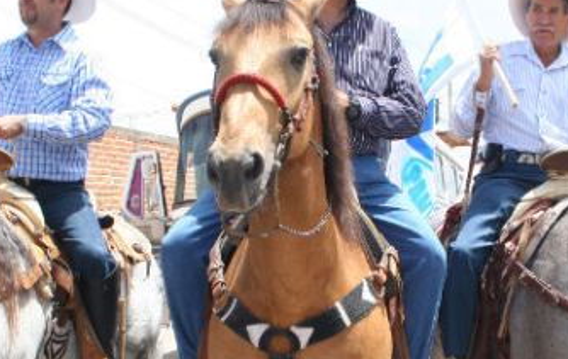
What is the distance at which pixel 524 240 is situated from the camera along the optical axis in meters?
3.93

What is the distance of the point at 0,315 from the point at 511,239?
2260 millimetres

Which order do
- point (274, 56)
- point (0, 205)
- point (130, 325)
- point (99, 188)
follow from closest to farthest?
point (274, 56) → point (0, 205) → point (130, 325) → point (99, 188)

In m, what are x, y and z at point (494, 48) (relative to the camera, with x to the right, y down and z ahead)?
(0.96, -0.60, 4.10)

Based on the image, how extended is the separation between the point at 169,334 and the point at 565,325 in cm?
1410

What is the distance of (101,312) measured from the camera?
175 inches

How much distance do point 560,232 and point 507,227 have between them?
293mm

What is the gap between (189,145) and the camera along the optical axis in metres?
10.7

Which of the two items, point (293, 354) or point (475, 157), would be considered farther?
point (475, 157)

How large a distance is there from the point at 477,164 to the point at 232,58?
2505 millimetres

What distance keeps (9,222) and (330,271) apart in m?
1.81

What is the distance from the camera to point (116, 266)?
454 cm

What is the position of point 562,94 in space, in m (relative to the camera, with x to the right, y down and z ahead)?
(1.38, -0.42, 4.42)

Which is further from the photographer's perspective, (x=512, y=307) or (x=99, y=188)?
(x=99, y=188)

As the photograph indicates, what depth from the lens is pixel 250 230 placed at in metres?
2.97

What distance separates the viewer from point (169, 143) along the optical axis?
15.5 meters

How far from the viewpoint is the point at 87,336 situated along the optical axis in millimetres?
4495

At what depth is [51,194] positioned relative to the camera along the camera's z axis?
4646 mm

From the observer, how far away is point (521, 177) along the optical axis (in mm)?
4454

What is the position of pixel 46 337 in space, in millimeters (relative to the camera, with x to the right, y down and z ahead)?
(-1113, 743, 4200)

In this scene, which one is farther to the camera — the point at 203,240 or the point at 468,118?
the point at 468,118

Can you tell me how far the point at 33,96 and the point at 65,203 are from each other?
1.84 ft

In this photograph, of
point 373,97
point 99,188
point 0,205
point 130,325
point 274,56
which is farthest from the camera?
point 99,188
